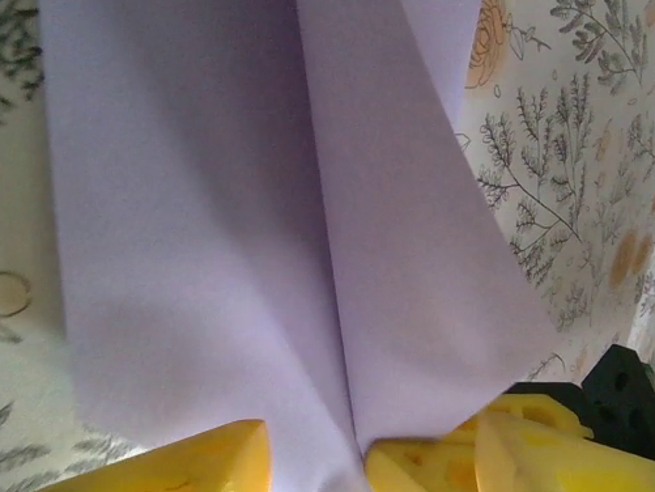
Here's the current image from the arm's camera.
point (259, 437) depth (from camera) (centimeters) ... 9
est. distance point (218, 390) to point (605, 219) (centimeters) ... 23
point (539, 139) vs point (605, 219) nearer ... point (539, 139)
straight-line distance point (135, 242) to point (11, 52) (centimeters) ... 3
